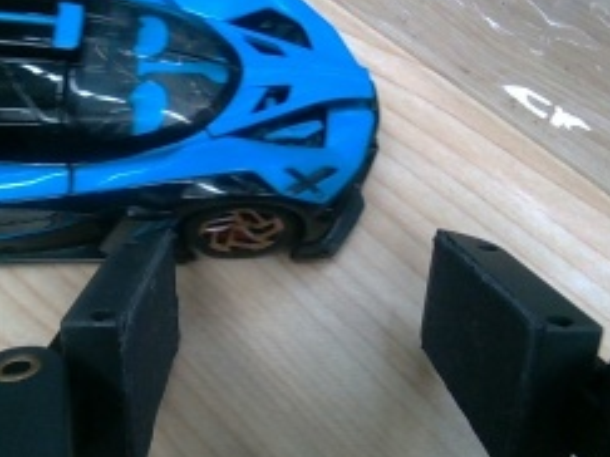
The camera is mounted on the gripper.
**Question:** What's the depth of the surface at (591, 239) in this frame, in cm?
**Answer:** 13.2 centimeters or so.

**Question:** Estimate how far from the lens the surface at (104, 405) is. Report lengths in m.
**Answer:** I'd say 0.063 meters.

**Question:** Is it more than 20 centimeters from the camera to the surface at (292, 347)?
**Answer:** No

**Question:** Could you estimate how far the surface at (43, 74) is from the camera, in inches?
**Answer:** 3.5 inches, roughly.

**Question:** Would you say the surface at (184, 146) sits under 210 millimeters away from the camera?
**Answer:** Yes

